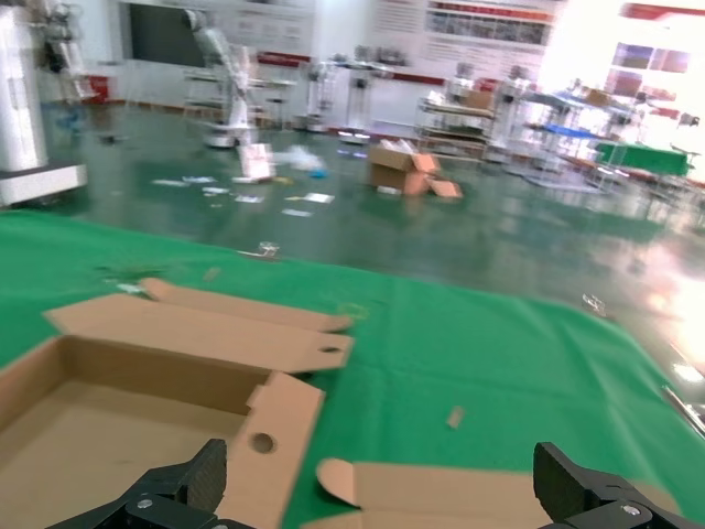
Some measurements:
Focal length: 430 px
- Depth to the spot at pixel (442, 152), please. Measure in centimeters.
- 552.7 cm.
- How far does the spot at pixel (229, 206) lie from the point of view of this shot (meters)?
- 3.217 m.
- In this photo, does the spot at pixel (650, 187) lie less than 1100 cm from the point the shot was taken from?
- Yes.
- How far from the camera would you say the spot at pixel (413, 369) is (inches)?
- 20.8 in.
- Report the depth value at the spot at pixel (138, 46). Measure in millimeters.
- 5297 mm.
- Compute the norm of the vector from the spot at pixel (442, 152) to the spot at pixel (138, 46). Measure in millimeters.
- 4018 mm.
